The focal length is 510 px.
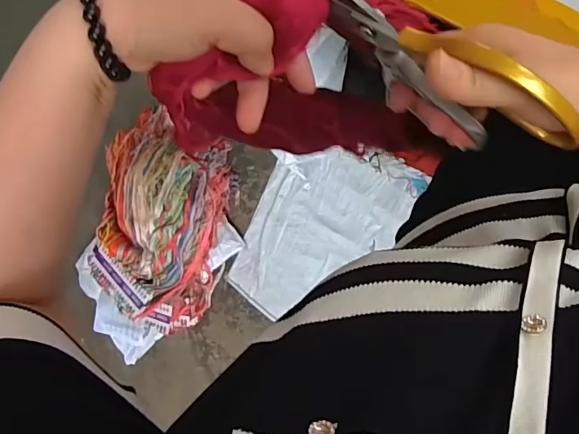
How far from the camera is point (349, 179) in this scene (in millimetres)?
1204

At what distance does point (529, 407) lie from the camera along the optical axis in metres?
0.19

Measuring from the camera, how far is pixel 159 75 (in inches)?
11.18

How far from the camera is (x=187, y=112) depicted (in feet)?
0.97

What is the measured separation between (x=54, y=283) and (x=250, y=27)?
0.658 feet

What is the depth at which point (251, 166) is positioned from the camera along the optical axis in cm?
136.2

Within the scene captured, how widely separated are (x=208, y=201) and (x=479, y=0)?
1075 mm

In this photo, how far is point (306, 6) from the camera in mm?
256

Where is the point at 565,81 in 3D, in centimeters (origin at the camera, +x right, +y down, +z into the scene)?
(14.7, -7.3, 23.7)

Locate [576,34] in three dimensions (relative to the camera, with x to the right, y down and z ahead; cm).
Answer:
(23.8, -15.5, 35.8)

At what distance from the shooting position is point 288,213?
1.30 metres

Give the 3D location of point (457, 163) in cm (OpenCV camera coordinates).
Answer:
(18.5, -6.0, 53.9)

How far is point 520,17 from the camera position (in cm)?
38.1

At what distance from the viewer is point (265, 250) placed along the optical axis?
134.0 cm
